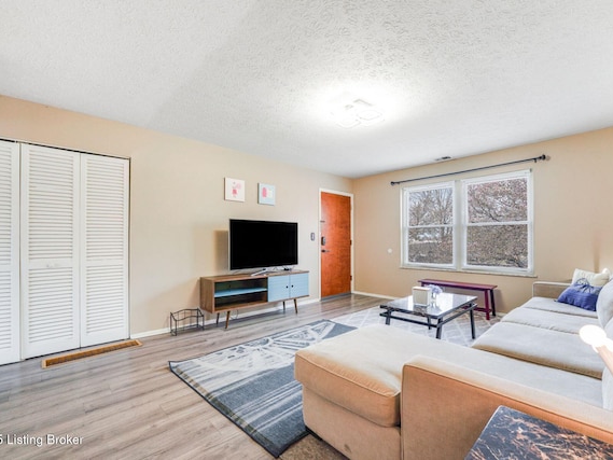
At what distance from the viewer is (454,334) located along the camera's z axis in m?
3.34

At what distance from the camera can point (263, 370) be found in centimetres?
249

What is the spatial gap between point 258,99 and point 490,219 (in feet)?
12.3

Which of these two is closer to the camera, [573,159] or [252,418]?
[252,418]

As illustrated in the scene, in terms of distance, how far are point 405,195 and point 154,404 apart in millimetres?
4735

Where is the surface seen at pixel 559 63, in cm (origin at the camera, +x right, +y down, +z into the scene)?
(187, -123, 212)

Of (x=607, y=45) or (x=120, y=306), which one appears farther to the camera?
(x=120, y=306)

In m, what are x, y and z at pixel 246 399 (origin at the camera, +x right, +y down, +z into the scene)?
(-0.43, 1.20, 2.06)

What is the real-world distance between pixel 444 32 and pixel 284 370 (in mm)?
2761

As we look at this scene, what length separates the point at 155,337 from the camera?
3335 mm

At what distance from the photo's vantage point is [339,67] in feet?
7.13

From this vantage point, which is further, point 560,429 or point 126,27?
point 126,27

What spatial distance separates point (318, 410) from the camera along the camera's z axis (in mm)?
1593

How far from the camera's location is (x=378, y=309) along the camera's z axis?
456 cm

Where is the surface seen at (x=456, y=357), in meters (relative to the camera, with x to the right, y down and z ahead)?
(0.87, 0.74, 1.66)

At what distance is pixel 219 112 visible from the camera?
9.77 ft

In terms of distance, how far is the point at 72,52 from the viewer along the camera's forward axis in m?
2.05

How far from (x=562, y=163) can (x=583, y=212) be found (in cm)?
67

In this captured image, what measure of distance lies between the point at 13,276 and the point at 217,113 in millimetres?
2410

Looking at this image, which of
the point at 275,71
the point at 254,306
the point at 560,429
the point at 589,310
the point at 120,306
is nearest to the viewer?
the point at 560,429

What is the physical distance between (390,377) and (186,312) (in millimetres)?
3035

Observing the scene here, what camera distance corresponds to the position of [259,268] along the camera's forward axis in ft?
14.4

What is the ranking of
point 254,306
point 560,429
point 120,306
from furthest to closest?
point 254,306 → point 120,306 → point 560,429
